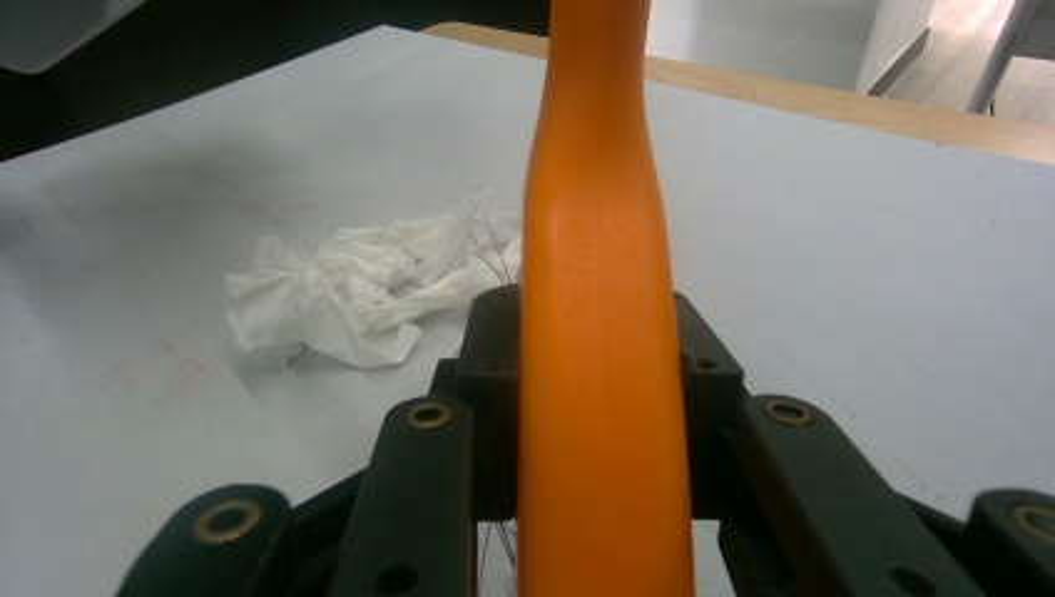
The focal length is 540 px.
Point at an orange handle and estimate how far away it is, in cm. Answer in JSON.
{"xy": [603, 501], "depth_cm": 6.8}
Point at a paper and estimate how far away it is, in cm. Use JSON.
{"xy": [334, 302], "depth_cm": 23.5}
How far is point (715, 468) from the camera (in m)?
0.079
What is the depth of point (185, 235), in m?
0.349
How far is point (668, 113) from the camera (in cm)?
39.9
